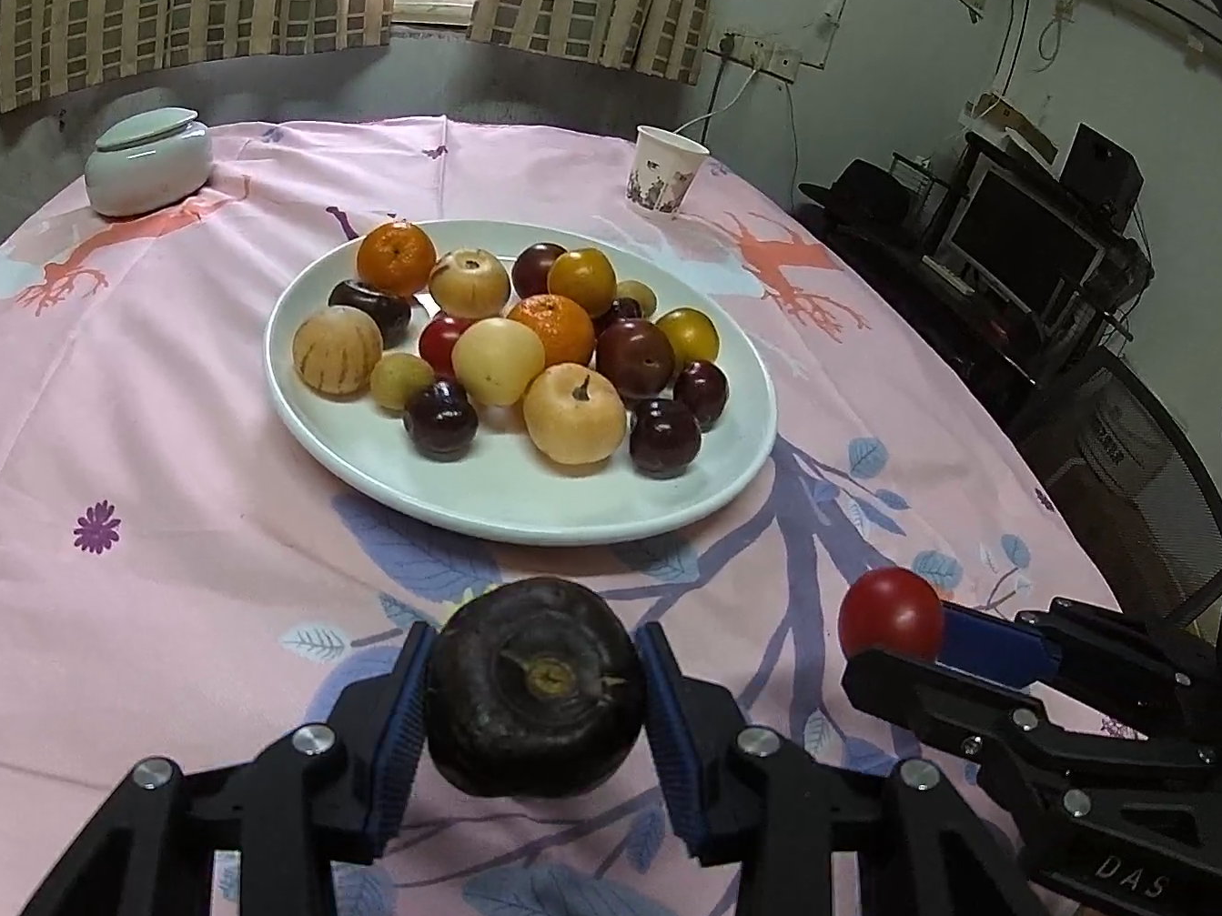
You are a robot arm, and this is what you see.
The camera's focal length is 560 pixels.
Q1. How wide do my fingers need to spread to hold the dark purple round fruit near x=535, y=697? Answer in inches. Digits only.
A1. 1.6

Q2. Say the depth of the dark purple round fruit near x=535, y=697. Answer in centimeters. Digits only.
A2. 9.9

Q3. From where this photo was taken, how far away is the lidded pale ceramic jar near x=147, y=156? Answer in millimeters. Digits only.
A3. 347

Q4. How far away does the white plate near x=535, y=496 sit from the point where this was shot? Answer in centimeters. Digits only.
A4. 23.1

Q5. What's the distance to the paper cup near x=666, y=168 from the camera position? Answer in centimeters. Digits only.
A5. 45.0

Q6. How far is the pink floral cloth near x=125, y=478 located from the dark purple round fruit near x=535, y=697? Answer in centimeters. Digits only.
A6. 21.5

